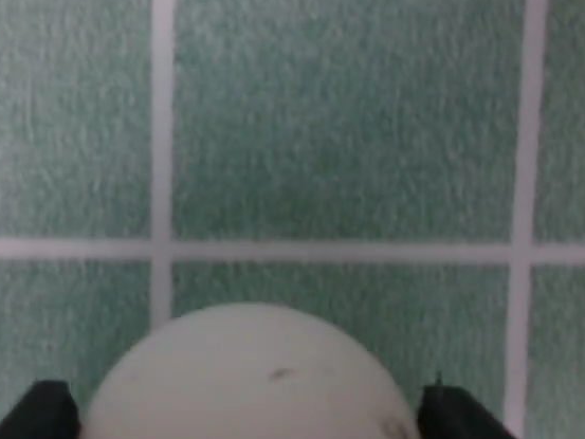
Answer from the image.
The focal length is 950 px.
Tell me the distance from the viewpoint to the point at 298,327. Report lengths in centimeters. ~11.1cm.
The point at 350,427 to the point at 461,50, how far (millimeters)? ~64mm.
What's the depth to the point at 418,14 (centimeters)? ~14.1cm.
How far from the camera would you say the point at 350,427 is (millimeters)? ~102mm.
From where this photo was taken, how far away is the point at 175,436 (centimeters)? ~9.9cm.
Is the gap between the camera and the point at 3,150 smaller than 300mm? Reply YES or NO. YES.
